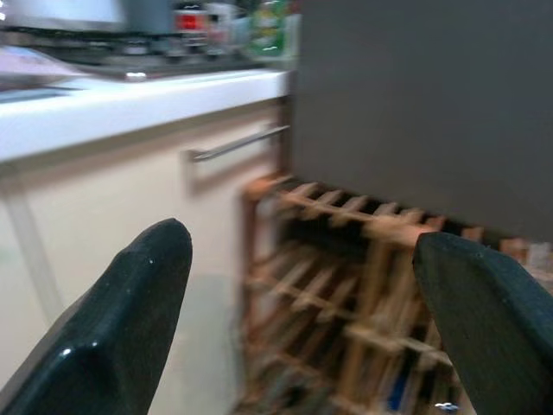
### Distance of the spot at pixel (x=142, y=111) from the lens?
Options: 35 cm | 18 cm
35 cm

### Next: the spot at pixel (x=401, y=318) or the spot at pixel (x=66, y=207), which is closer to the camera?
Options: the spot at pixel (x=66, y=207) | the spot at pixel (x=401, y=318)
the spot at pixel (x=66, y=207)

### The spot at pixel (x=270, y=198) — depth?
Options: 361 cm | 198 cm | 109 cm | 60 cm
60 cm

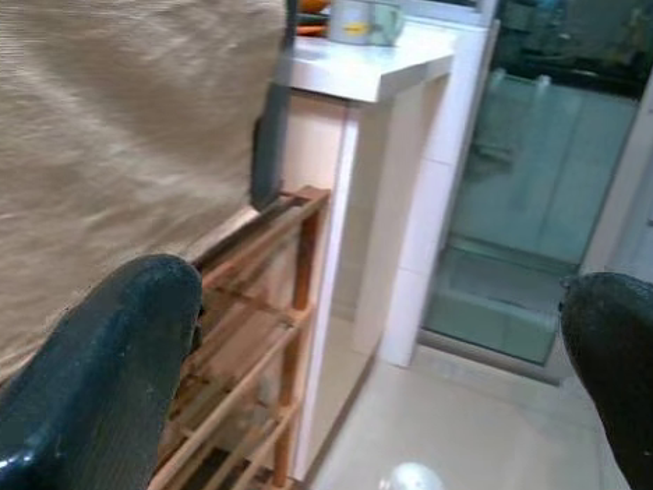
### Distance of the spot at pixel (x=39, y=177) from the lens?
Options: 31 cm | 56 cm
31 cm

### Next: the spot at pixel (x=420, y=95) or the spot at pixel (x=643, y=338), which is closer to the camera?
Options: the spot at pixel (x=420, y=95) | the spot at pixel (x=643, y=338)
the spot at pixel (x=643, y=338)

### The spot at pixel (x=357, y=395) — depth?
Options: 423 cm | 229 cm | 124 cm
124 cm

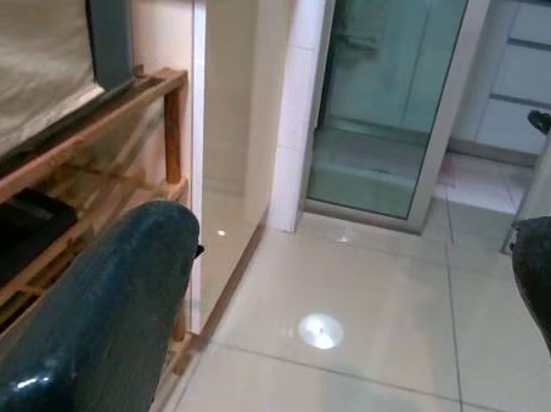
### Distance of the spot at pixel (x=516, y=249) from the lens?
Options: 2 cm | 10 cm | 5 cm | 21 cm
10 cm

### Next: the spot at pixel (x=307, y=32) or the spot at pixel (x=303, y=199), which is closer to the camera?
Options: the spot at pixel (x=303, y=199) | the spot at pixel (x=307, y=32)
the spot at pixel (x=307, y=32)

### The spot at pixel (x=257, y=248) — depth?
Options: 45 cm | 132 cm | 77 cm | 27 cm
132 cm

